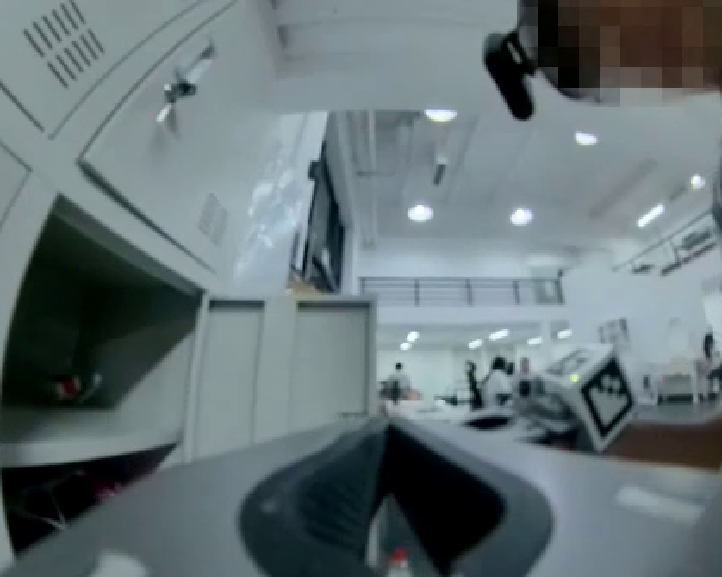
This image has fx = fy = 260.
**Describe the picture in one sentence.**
A wide-angle view past dark gripper fingers shows grey lockers on the left, one with keys hanging from its lock, and a large bright hall with ceiling lights, a railed upper level and people in the background.

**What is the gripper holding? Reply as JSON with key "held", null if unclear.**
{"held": null}

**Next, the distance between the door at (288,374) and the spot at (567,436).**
0.31 metres

